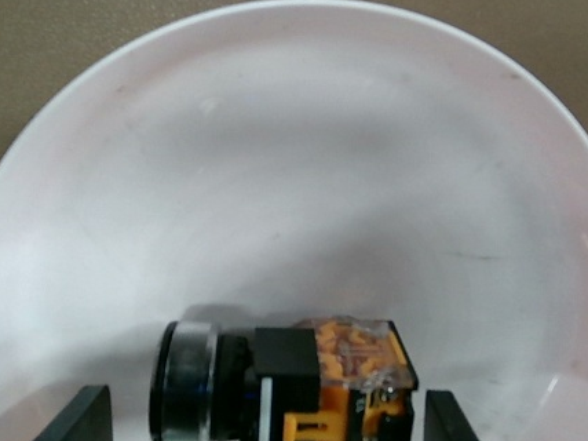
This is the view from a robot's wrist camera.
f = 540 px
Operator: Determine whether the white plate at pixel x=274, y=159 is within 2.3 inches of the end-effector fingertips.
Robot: no
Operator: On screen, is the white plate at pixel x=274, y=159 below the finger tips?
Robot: no
